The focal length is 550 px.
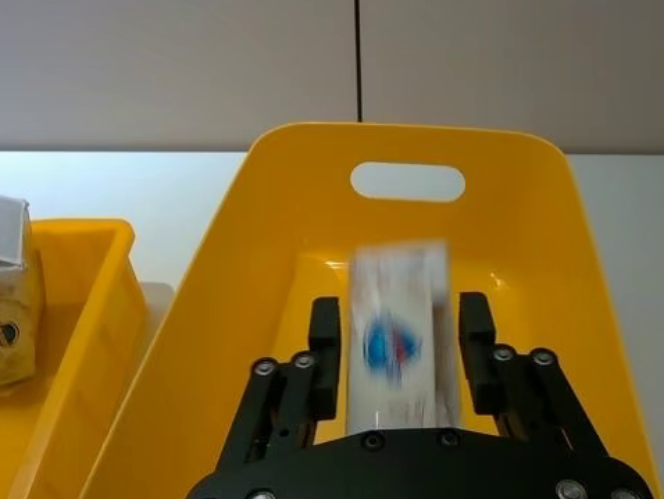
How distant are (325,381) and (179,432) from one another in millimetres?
139

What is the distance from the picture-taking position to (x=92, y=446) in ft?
1.02

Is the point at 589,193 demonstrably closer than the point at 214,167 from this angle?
Yes

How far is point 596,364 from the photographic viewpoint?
0.25 meters

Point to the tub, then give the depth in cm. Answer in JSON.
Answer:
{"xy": [210, 320], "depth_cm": 29.3}

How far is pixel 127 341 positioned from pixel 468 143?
26.0 centimetres

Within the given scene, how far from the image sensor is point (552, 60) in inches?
18.05

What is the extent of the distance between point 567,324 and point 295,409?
0.701ft

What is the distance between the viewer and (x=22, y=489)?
0.24 meters

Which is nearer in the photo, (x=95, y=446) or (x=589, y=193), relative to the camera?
(x=95, y=446)

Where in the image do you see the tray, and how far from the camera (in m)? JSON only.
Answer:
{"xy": [99, 320], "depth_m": 0.320}

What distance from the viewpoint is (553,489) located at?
103 millimetres

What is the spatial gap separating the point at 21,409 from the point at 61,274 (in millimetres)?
92

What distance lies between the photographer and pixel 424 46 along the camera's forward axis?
465 mm

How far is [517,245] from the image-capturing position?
395mm

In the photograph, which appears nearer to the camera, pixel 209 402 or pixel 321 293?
pixel 209 402

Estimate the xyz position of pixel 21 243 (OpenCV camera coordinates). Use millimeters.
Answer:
(-175, -3, 323)

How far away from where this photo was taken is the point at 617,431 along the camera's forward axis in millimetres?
218

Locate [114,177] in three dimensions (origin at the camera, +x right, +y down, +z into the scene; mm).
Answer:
(-206, -69, 536)

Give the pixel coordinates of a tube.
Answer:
(399, 263)
